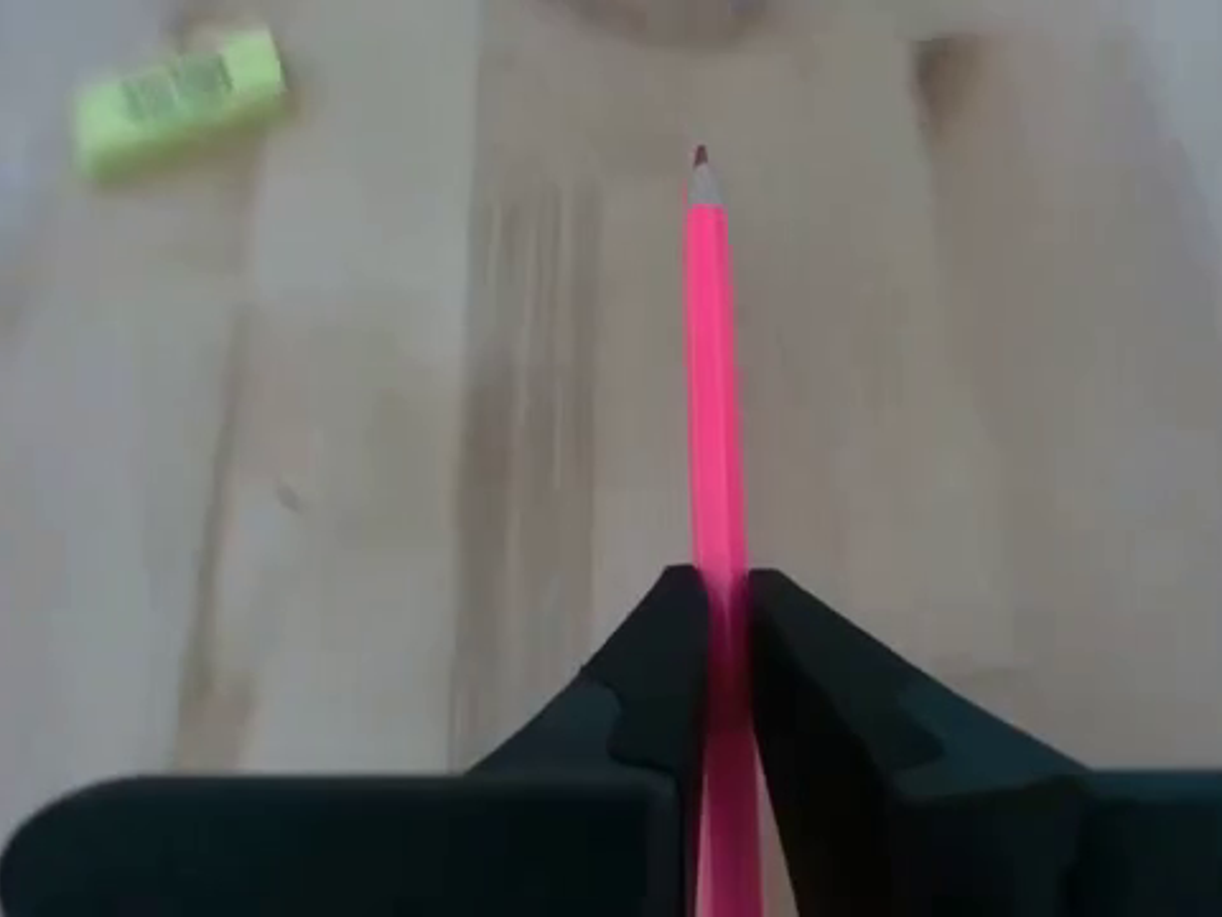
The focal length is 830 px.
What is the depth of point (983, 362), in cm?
14.4
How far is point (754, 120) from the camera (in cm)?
16.7
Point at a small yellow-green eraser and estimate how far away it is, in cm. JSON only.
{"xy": [182, 100], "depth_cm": 17.3}
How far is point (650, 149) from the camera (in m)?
0.167
